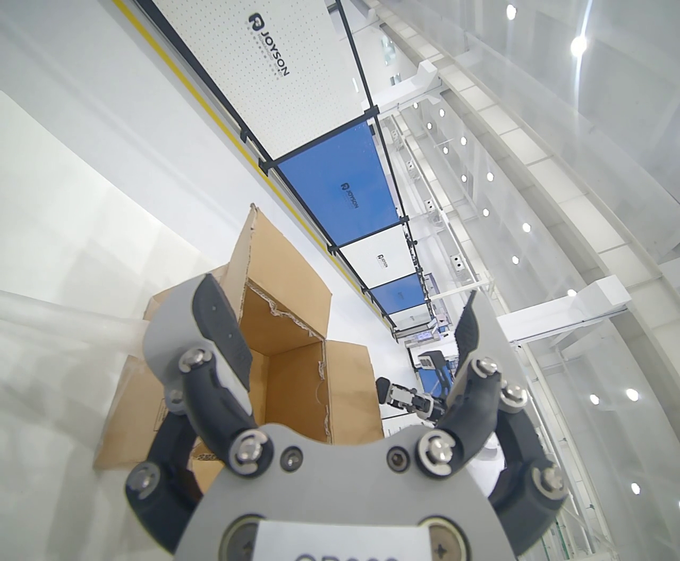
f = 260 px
Pixel (605,443) is at a depth of 14.4 ft.
Pixel (566,449) is at a depth of 16.5 ft.
Pixel (115,415) is at a depth of 0.9 ft.
